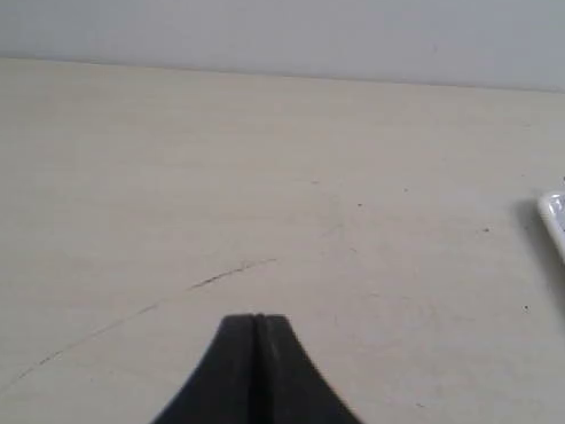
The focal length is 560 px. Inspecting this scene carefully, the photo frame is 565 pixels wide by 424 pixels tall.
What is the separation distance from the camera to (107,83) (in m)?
0.602

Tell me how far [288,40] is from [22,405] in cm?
47.2

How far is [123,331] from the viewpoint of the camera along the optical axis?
332 mm

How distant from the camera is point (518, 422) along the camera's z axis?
1.027ft

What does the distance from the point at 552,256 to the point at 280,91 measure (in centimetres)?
32.6

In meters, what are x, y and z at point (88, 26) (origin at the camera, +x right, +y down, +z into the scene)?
(-0.213, -0.204, 0.613)

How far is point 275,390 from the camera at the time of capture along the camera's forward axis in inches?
3.39

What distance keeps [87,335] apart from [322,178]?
9.51 inches

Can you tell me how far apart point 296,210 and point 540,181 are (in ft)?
0.756

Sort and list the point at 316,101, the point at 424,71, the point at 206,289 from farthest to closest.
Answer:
the point at 424,71 > the point at 316,101 > the point at 206,289

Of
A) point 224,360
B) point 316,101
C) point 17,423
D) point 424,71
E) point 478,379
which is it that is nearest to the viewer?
point 224,360

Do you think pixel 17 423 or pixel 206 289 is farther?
pixel 206 289

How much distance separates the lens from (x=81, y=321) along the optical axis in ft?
1.099

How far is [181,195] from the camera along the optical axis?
44.8 centimetres

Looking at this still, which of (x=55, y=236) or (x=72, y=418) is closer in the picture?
(x=72, y=418)

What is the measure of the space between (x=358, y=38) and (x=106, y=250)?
0.388 metres

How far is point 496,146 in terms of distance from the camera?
56.4cm

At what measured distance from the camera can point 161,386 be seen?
305 millimetres

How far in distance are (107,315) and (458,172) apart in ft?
1.094

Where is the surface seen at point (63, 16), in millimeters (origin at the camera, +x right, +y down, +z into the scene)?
(-238, -212, 604)

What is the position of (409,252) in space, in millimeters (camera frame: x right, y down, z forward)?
(93, 30, 419)

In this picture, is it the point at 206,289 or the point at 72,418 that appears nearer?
the point at 72,418

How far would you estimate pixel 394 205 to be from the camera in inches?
18.33
